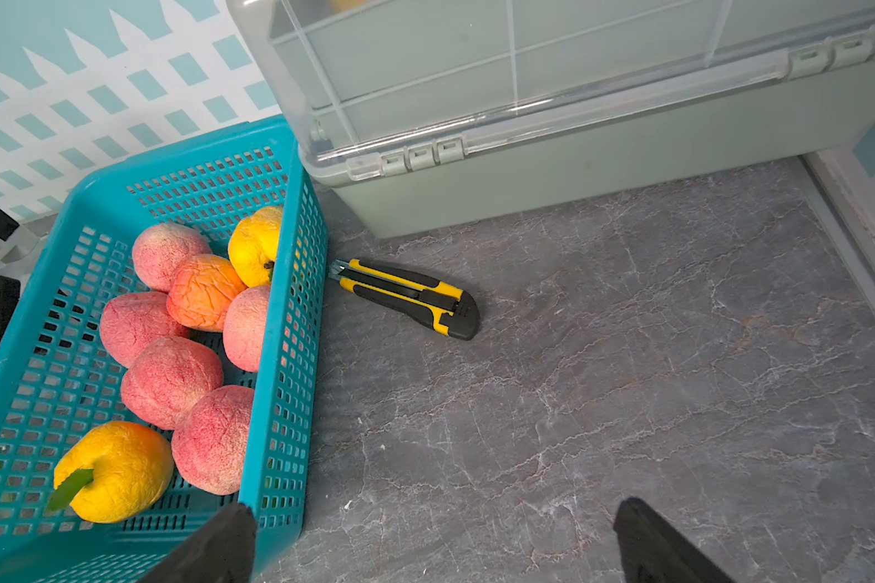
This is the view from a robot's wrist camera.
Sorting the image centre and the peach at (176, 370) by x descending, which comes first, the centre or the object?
The centre.
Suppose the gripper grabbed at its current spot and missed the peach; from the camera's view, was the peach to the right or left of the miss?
Left.
